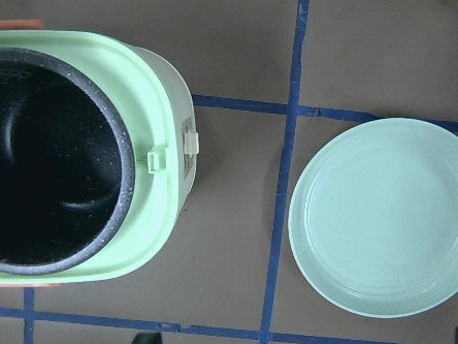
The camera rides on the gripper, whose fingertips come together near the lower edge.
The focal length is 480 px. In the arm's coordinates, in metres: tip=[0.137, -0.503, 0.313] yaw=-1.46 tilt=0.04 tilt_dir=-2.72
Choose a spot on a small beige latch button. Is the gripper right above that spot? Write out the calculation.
Small beige latch button: pixel (157, 163)
Spot straight below the gripper: (279, 182)
Gap right in the image ≈ -0.078 m
Gap up in the image ≈ 0.045 m
Image right, in the arm's axes = (cos(yaw), sin(yaw)) = (cos(-1.46), sin(-1.46)) = (0.111, -0.994)
Image up, in the arm's axes = (-sin(yaw), cos(yaw)) = (0.994, 0.111)
Move = gap right × image right + gap up × image up = -0.078 × (0.111, -0.994) + 0.045 × (0.994, 0.111) = (0.036, 0.083) m
Goal = tip + move = (0.137, -0.503) + (0.036, 0.083) = (0.173, -0.420) m
Distance to move = √(0.036² + 0.083²) = 0.090 m
Lined up (within 0.02 m)? 0.090 ≥ 0.02, so no
